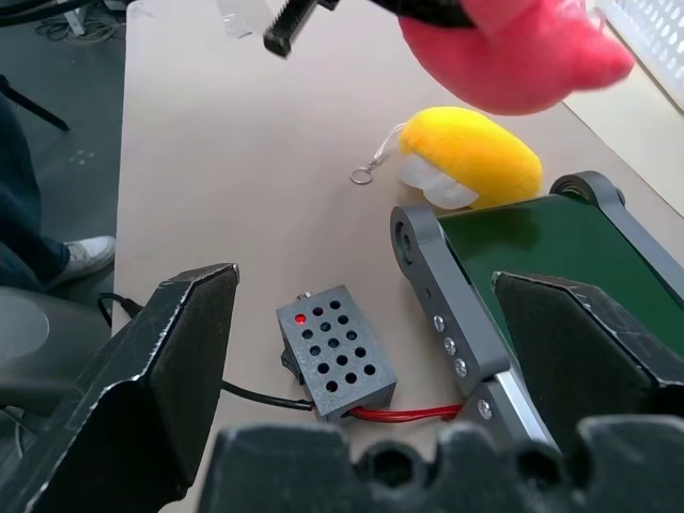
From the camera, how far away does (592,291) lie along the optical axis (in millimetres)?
74

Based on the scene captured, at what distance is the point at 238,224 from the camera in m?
0.29

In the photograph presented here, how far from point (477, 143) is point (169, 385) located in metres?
0.25

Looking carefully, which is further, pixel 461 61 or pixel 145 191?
pixel 145 191

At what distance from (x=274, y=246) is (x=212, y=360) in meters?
0.20

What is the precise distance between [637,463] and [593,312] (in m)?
0.03

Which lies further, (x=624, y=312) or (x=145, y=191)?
(x=145, y=191)

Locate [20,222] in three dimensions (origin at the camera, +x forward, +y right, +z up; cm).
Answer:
(85.8, -64.6, 6.8)

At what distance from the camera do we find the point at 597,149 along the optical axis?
1.157 ft

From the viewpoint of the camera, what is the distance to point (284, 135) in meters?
0.35

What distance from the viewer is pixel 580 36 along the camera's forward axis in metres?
0.17

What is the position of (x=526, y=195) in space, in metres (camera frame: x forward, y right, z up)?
(0.277, 0.125, 0.040)

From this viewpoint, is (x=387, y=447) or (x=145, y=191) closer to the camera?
(x=387, y=447)

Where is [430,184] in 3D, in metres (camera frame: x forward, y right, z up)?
(0.275, 0.061, 0.047)

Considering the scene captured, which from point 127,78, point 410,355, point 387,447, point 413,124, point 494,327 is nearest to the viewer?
point 387,447

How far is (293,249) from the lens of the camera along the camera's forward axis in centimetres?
27.8

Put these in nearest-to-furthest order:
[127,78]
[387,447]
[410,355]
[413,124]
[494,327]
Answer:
[387,447], [494,327], [410,355], [413,124], [127,78]

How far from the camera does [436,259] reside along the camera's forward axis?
199mm

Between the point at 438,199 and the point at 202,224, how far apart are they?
0.16 meters

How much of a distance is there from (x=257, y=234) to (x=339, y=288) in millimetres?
85

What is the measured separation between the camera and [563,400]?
3.00 inches

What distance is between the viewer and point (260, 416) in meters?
0.21

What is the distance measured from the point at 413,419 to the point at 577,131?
30.0cm
